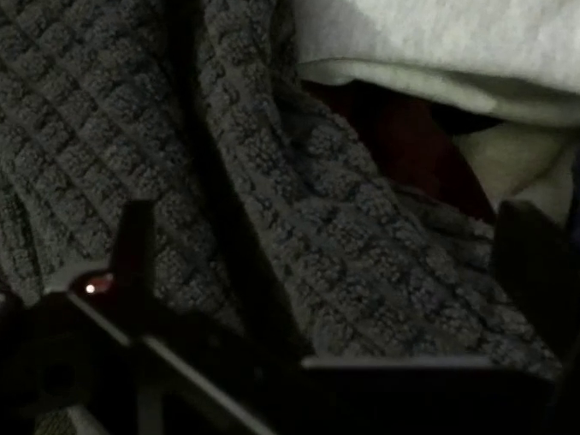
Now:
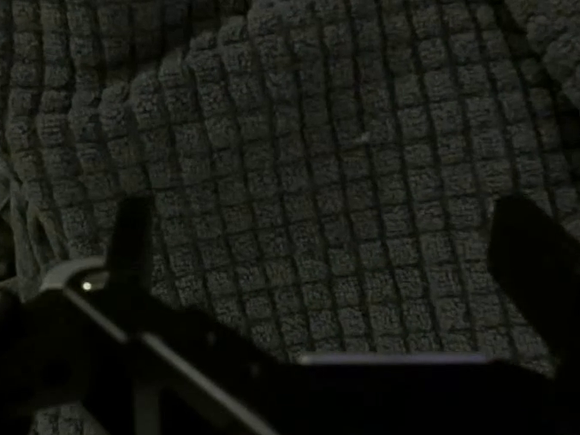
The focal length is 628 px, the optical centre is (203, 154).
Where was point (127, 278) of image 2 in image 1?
on the gripper
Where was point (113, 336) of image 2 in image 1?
on the gripper
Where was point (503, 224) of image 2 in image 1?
on the gripper
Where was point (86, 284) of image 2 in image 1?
on the gripper
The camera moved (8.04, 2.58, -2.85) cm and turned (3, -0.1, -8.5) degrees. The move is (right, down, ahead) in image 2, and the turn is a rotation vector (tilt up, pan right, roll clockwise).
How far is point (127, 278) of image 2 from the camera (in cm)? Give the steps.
Same point in image 1: it moves with the camera, so can't triangulate
Estimated depth ≈ 11.9 cm
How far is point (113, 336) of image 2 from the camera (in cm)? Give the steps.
Same point in image 1: it moves with the camera, so can't triangulate
Estimated depth ≈ 10.1 cm
